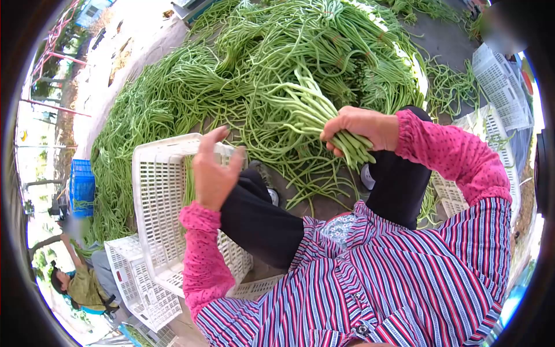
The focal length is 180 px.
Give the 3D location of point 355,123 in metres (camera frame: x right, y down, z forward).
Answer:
(0.108, -0.072, 0.229)

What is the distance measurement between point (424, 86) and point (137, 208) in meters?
1.328

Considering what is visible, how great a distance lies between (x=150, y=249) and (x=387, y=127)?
897 millimetres

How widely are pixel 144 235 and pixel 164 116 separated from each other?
1.918 ft

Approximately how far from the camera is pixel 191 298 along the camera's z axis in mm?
235

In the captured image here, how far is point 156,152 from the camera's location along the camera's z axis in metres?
0.637

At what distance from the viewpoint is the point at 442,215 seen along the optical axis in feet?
2.120

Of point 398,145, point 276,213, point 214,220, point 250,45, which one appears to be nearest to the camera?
point 398,145

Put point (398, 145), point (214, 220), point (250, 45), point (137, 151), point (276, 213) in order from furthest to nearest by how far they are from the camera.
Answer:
point (250, 45), point (137, 151), point (276, 213), point (214, 220), point (398, 145)

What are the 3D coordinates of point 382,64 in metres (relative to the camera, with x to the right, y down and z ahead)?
(0.383, -0.406, 0.477)

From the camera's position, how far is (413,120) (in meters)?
0.181

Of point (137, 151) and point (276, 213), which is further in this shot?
point (137, 151)

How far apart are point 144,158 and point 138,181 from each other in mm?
106

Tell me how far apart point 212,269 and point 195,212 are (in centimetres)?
13.1

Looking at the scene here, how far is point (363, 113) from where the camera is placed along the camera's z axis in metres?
0.222

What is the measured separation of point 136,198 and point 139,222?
10.3 cm

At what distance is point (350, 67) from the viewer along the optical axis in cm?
47.2

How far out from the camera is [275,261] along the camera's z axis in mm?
386

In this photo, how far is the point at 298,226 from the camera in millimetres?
416

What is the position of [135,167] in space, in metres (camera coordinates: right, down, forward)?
(-0.577, -0.030, 0.541)

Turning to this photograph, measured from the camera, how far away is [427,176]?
0.283 m

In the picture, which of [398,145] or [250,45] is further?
[250,45]
